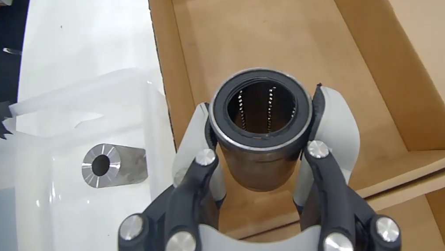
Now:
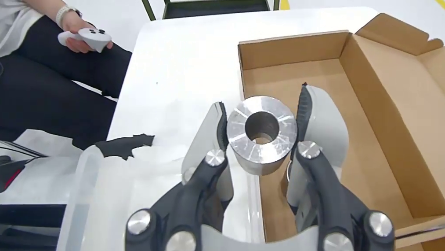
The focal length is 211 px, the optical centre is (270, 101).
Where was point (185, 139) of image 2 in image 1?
[105, 91]
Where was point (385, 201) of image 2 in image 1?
[371, 133]
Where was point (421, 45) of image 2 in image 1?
out of view
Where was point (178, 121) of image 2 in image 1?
[94, 69]
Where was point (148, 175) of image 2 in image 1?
[69, 143]
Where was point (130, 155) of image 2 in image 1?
[9, 126]
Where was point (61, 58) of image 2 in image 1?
out of view
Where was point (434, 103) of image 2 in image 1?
out of view
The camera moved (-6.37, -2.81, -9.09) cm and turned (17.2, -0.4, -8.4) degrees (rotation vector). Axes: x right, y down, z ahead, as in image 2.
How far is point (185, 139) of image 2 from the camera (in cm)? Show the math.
Match in image 1: (105, 91)
Lens distortion: too large to triangulate
Depth by eye ≈ 34.2 cm
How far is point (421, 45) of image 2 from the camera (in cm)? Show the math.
Match in image 1: out of view, so can't triangulate
Depth by eye ≈ 43.2 cm
